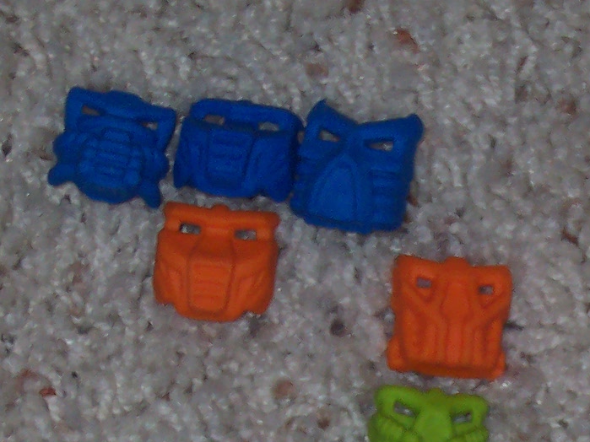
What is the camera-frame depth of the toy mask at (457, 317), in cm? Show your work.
Edges: (391, 306), (510, 306)
True size across the line of sight ≈ 2.4 cm
Size in the image = 510 - 391 = 119 px
Focal length ≈ 5650 px
Depth = focal length · true size / size in the image = 5650 · 2.4 / 119 = 113.9 cm
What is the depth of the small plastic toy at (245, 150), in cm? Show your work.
Edges: (179, 139), (295, 159)
True size across the line of sight ≈ 2.4 cm
Size in the image = √((295 - 179)² + (159 - 139)²) = 118 px
Depth = focal length · true size / size in the image = 5650 · 2.4 / 118 = 114.9 cm
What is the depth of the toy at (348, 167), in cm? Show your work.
Edges: (326, 103), (305, 221)
True size across the line of sight ≈ 2.4 cm
Size in the image = √((326 - 305)² + (221 - 103)²) = 120 px
Depth = focal length · true size / size in the image = 5650 · 2.4 / 120 = 113.0 cm
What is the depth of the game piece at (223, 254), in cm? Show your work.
Edges: (154, 260), (277, 260)
True size across the line of sight ≈ 2.5 cm
Size in the image = 277 - 154 = 123 px
Depth = focal length · true size / size in the image = 5650 · 2.5 / 123 = 114.8 cm
